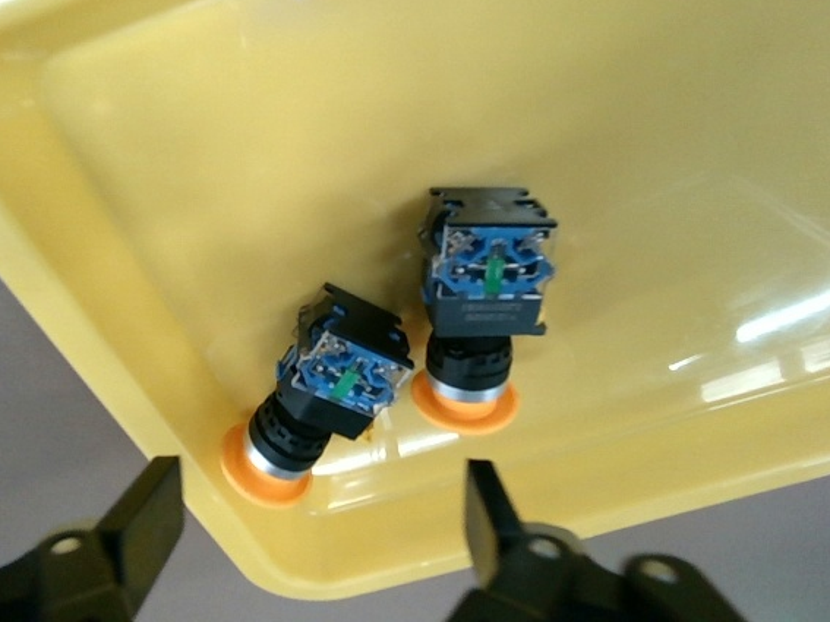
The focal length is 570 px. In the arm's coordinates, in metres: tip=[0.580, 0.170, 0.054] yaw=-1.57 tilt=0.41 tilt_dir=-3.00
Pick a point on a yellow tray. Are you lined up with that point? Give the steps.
Yellow tray: at (182, 123)
Going straight down, the gripper lands at: (327, 409)
Error right in the image ~ -0.039 m
Error up in the image ~ 0.090 m
Image right, in the arm's axes = (cos(yaw), sin(yaw)) = (cos(-1.57), sin(-1.57)) = (0.001, -1.000)
Image up, in the arm's axes = (-sin(yaw), cos(yaw)) = (1.000, 0.001)
Move = error right * image right + error up * image up = -0.039 * (0.001, -1.000) + 0.090 * (1.000, 0.001) = (0.090, 0.039) m
Goal = tip + move = (0.580, 0.170) + (0.090, 0.039) = (0.670, 0.209) m
Distance to move = sqrt(0.090**2 + 0.039**2) = 0.098 m
Lined up (within 0.02 m)? 0.098 >= 0.02, so no
